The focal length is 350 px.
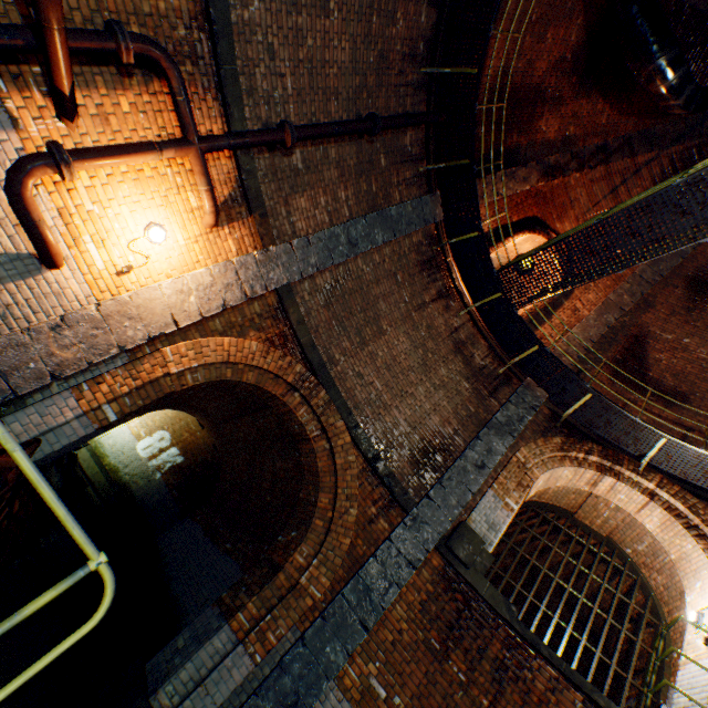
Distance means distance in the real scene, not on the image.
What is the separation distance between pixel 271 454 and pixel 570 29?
13.6 metres

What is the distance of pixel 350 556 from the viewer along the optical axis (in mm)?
5941

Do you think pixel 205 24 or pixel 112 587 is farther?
pixel 205 24

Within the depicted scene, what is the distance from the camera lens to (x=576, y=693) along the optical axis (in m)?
5.25

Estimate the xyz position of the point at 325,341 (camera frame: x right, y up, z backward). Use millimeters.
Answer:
(-556, 251, -6977)

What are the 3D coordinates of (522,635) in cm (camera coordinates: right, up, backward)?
(271, -452, -569)

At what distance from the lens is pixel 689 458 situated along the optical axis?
836 cm

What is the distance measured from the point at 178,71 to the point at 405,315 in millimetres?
5840

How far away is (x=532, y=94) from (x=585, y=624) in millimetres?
13285

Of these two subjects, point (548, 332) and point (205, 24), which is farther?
point (548, 332)

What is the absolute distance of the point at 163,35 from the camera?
4223 millimetres

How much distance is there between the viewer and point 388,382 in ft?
25.1

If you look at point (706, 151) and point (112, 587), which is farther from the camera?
point (706, 151)

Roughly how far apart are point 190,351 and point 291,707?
16.3ft

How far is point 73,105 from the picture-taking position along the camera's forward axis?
378cm

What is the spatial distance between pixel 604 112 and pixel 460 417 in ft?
32.1

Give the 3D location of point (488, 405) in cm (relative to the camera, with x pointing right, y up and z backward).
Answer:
(329, -126, -867)

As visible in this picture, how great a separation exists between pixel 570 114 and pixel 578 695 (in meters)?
13.1

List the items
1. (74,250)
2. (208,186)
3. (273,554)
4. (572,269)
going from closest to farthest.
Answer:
1. (74,250)
2. (208,186)
3. (273,554)
4. (572,269)

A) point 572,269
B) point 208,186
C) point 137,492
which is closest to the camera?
point 208,186

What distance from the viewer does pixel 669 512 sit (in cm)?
743

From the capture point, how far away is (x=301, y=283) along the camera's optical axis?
6660 millimetres

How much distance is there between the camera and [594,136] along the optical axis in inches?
407
